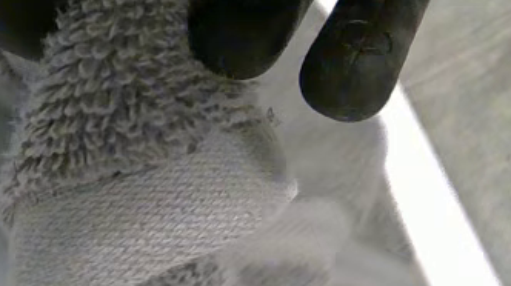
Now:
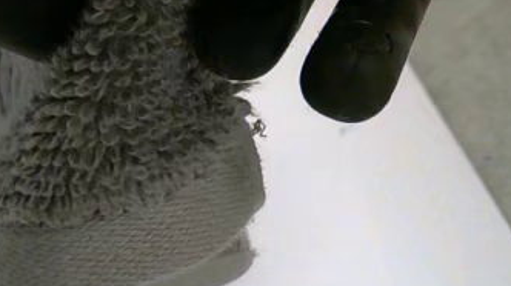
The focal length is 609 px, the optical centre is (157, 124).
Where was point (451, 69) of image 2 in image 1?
out of view
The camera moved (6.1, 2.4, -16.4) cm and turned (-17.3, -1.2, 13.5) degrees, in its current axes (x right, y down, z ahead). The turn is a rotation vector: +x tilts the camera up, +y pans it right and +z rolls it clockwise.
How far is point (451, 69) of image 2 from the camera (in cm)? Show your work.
In image 1: out of view, so can't triangulate
Estimated depth ~ 65.8 cm
